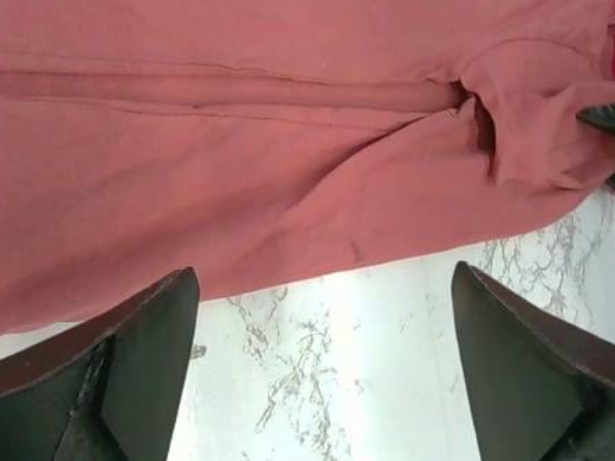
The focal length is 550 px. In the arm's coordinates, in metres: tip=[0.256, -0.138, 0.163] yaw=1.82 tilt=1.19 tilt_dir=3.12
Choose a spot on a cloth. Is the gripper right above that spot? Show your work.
Cloth: at (143, 78)
Spot straight below the gripper: (157, 309)
Gap right in the picture ≈ -0.017 m
Gap up in the picture ≈ 0.119 m
Picture right, in the arm's axes = (cos(yaw), sin(yaw)) = (cos(1.82), sin(1.82)) = (-0.247, 0.969)
Picture up, in the arm's axes = (-sin(yaw), cos(yaw)) = (-0.969, -0.247)
Move = gap right * picture right + gap up * picture up = -0.017 * (-0.247, 0.969) + 0.119 * (-0.969, -0.247) = (-0.111, -0.046) m
Goal = tip + move = (0.256, -0.138) + (-0.111, -0.046) = (0.145, -0.184) m
Length of the move = sqrt((-0.111)^2 + (-0.046)^2) = 0.120 m
Lined up (within 0.02 m)? 0.120 >= 0.02, so no
